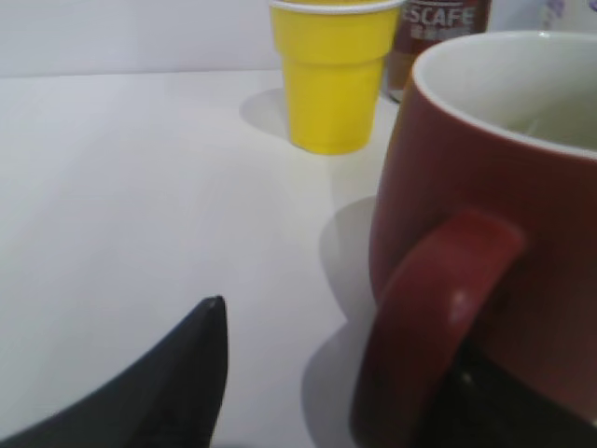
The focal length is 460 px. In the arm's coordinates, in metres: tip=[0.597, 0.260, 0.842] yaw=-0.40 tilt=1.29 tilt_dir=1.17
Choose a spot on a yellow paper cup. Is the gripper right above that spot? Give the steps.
Yellow paper cup: at (331, 76)
Spot straight below the gripper: (306, 396)
Gap right in the picture ≈ 0.011 m
Gap up in the picture ≈ 0.137 m
Picture right, in the arm's axes = (cos(yaw), sin(yaw)) = (cos(-0.40), sin(-0.40)) = (0.921, -0.389)
Picture up, in the arm's axes = (-sin(yaw), cos(yaw)) = (0.389, 0.921)
Move = gap right * picture right + gap up * picture up = 0.011 * (0.921, -0.389) + 0.137 * (0.389, 0.921) = (0.063, 0.122) m
Goal = tip + move = (0.597, 0.260) + (0.063, 0.122) = (0.660, 0.382) m
Distance to move = sqrt(0.063^2 + 0.122^2) = 0.137 m
Lined up (within 0.02 m)? 0.137 >= 0.02, so no
